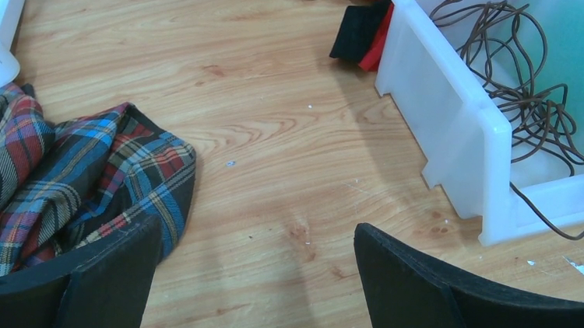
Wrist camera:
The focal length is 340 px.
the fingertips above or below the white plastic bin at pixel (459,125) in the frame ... below
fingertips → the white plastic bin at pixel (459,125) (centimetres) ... 12.7
